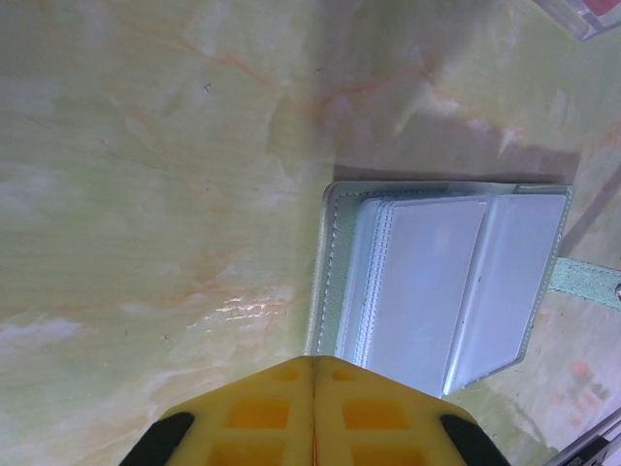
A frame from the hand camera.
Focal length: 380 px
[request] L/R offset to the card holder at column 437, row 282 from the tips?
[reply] 0.045 m to the right
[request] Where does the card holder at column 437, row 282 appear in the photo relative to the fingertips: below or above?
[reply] above
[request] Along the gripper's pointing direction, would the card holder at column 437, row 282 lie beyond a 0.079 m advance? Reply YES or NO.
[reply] NO
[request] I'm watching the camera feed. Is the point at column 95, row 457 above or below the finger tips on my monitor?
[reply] below
